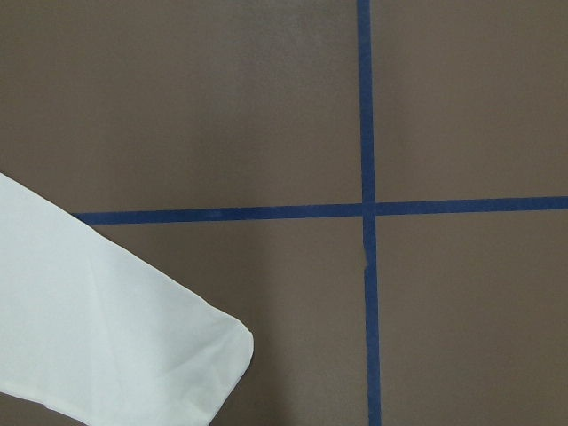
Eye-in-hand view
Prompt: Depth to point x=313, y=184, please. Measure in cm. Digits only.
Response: 31.9

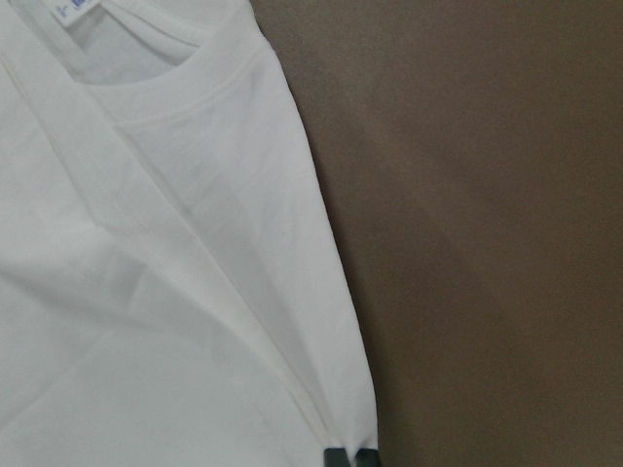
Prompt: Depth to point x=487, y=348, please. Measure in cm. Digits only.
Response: 18.6

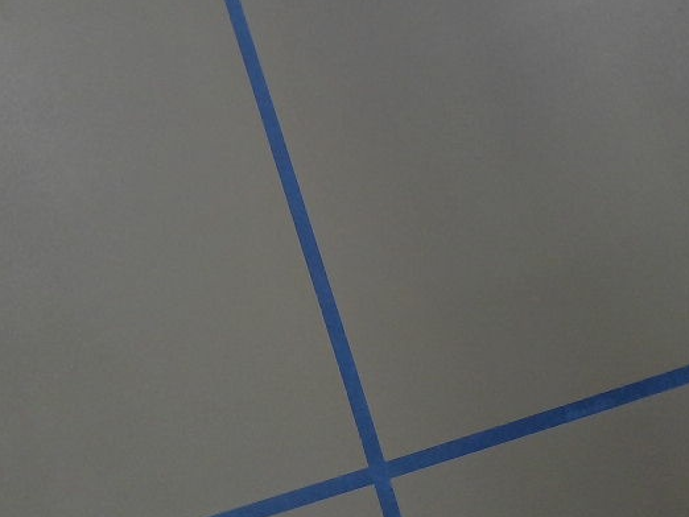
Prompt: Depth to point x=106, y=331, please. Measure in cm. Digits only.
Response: 39.1

